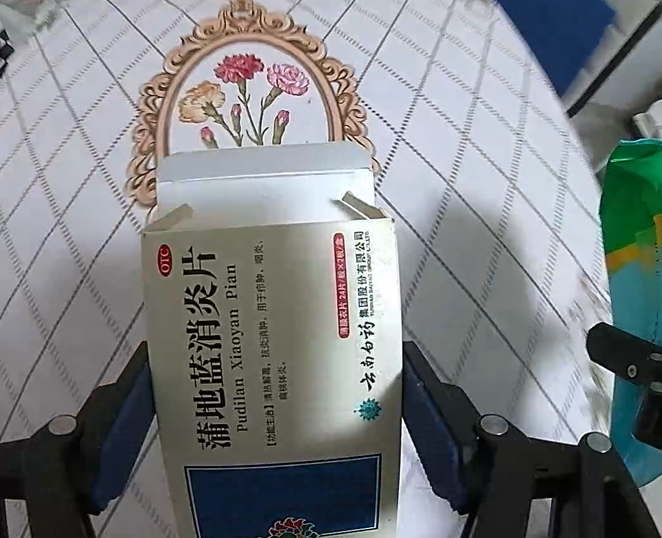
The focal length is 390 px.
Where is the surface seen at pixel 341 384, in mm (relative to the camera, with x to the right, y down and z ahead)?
(3, 32, 105)

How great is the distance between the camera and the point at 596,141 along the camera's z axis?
114.9 cm

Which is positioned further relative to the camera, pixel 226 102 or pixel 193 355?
pixel 226 102

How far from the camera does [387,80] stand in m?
0.372

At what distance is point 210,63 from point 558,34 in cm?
81.9

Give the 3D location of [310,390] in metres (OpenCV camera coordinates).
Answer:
(-0.005, 0.034, 0.104)

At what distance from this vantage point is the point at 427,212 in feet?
1.079

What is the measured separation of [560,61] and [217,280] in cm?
99.7

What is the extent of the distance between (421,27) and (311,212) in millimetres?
428

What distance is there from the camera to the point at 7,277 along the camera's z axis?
0.269 meters

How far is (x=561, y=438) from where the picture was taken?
11.08 inches

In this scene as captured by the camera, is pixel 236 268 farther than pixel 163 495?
No

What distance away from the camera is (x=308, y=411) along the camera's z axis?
0.341 ft

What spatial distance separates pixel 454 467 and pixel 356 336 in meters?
0.046

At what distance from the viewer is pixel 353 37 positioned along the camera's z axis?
1.279 feet

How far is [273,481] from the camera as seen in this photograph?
0.102 metres

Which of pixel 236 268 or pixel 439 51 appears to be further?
pixel 439 51
